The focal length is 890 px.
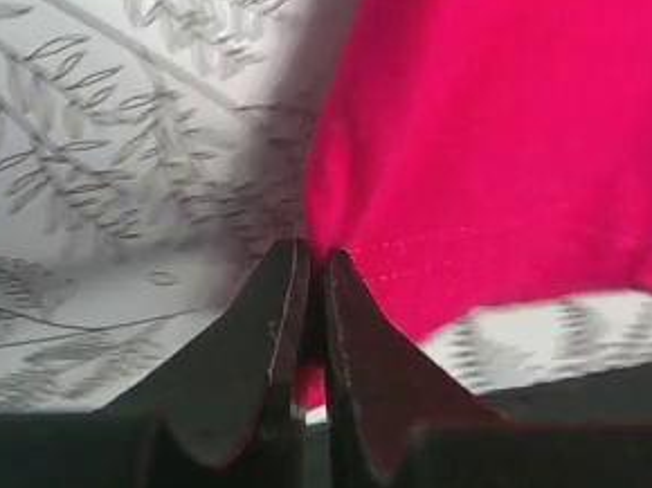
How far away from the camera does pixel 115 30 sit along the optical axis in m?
0.122

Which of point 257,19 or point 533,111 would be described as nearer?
point 257,19

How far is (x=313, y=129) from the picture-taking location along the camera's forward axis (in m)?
0.152

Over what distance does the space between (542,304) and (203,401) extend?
0.155 meters

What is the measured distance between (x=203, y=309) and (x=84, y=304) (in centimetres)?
2.4

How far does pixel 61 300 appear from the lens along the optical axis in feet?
0.483

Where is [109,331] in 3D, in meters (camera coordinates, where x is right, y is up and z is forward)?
(-0.038, -0.015, 0.157)

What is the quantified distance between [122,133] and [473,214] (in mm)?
79

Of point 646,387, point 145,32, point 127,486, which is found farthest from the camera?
point 646,387

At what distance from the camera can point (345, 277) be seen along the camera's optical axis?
0.127 meters

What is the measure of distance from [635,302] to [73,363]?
16.0cm

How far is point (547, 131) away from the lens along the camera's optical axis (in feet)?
0.578

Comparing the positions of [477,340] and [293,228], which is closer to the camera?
[293,228]

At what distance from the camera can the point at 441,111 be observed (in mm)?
157

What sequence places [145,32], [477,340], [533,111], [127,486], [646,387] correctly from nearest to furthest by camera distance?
1. [127,486]
2. [145,32]
3. [533,111]
4. [477,340]
5. [646,387]

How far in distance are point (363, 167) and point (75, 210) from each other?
0.047 metres

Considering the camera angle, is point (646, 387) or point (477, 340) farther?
point (646, 387)

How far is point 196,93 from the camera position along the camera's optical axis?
0.442ft

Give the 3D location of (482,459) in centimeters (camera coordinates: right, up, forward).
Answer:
(0.6, -0.8, 3.4)

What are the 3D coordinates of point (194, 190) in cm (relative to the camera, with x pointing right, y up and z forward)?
(-2.2, 0.9, 14.6)

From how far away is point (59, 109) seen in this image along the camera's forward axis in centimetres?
12.5

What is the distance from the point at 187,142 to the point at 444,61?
0.146ft

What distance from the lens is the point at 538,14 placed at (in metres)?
0.157
